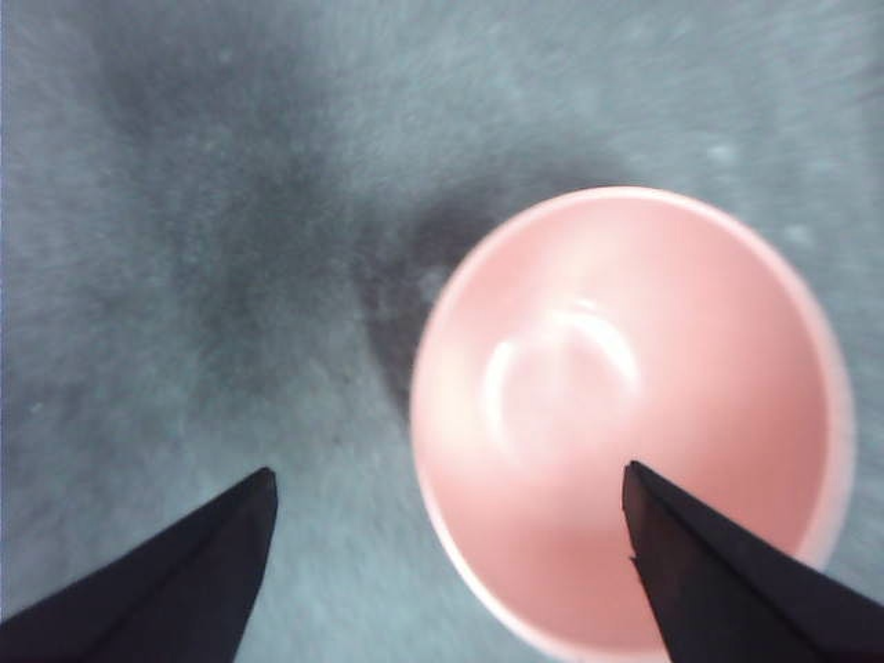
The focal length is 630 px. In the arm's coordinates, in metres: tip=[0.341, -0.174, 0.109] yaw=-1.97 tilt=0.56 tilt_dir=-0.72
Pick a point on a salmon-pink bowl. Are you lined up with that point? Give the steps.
Salmon-pink bowl: pixel (622, 325)
Where the gripper would land: (433, 475)
Offset right in the picture ≈ 0.072 m
Offset up in the picture ≈ 0.047 m
Picture right, in the arm's axes = (cos(yaw), sin(yaw)) = (cos(-1.97), sin(-1.97)) = (-0.389, -0.921)
Picture up, in the arm's axes = (-sin(yaw), cos(yaw)) = (0.921, -0.389)
Move = offset right * picture right + offset up * picture up = 0.072 * (-0.389, -0.921) + 0.047 * (0.921, -0.389) = (0.015, -0.085) m
Goal = tip + move = (0.341, -0.174) + (0.015, -0.085) = (0.356, -0.259) m
Distance to move = sqrt(0.015^2 + (-0.085)^2) = 0.086 m
Lined up (within 0.02 m)? 0.086 >= 0.02, so no
